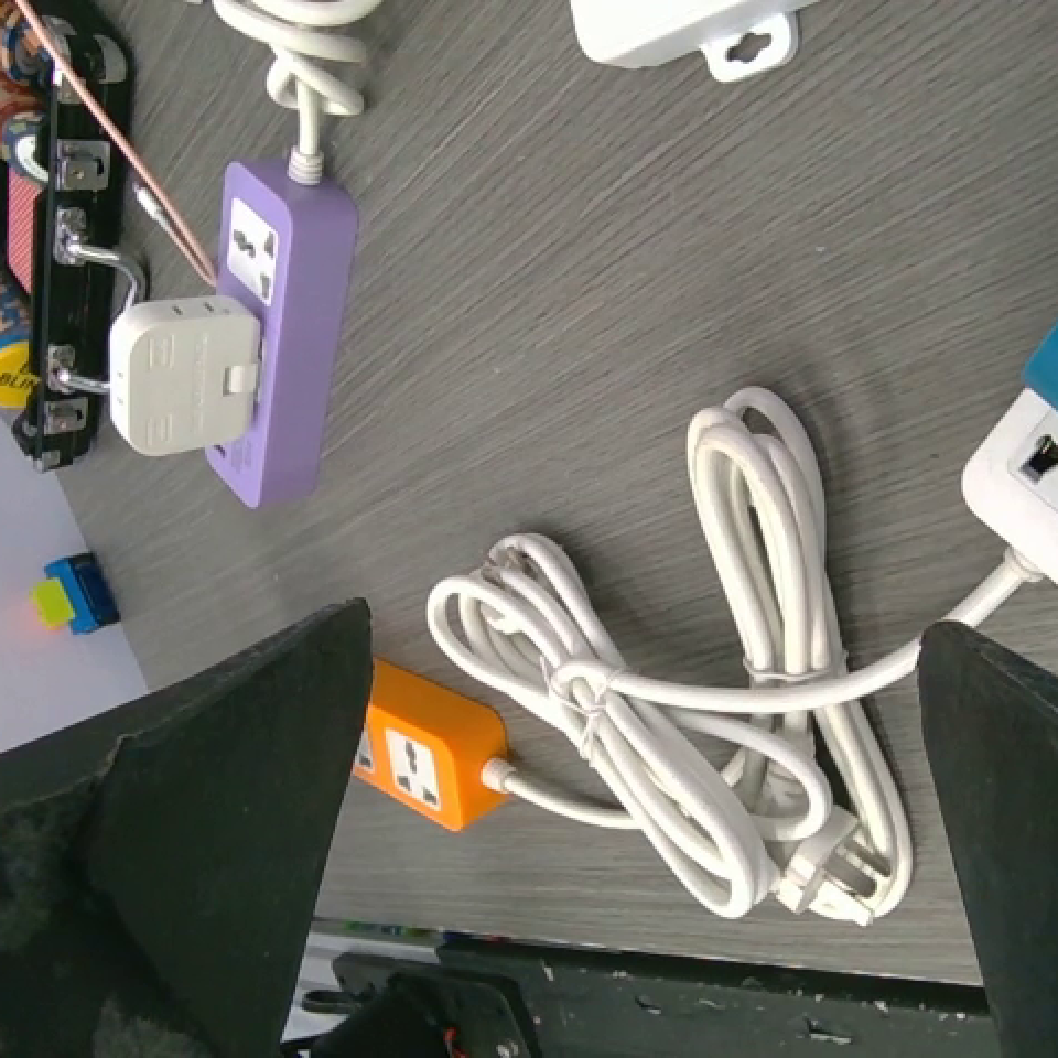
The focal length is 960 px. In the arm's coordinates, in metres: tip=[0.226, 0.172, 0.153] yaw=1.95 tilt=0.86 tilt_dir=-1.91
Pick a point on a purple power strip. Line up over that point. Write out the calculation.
Purple power strip: pixel (281, 265)
Spot straight below the gripper: (950, 481)
Gap right in the image ~ -0.283 m
Gap up in the image ~ 0.033 m
Image right, in the arm's axes = (cos(yaw), sin(yaw)) = (cos(1.95), sin(1.95)) = (-0.370, 0.929)
Image up, in the arm's axes = (-sin(yaw), cos(yaw)) = (-0.929, -0.370)
Move = gap right * image right + gap up * image up = -0.283 * (-0.370, 0.929) + 0.033 * (-0.929, -0.370) = (0.074, -0.275) m
Target = tip + move = (0.226, 0.172) + (0.074, -0.275) = (0.300, -0.103) m
Distance to move = sqrt(0.074**2 + (-0.275)**2) = 0.285 m
Lined up already (within 0.02 m)? 0.285 >= 0.02, so no
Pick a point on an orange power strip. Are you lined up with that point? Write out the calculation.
Orange power strip: pixel (430, 743)
Spot straight below the gripper: (950, 481)
Gap right in the image ~ -0.217 m
Gap up in the image ~ -0.166 m
Image right, in the arm's axes = (cos(yaw), sin(yaw)) = (cos(1.95), sin(1.95)) = (-0.370, 0.929)
Image up, in the arm's axes = (-sin(yaw), cos(yaw)) = (-0.929, -0.370)
Move = gap right * image right + gap up * image up = -0.217 * (-0.370, 0.929) + (-0.166) * (-0.929, -0.370) = (0.235, -0.140) m
Target = tip + move = (0.226, 0.172) + (0.235, -0.140) = (0.461, 0.032) m
Distance to move = sqrt(0.235**2 + (-0.140)**2) = 0.274 m
Lined up (within 0.02 m)? 0.274 >= 0.02, so no
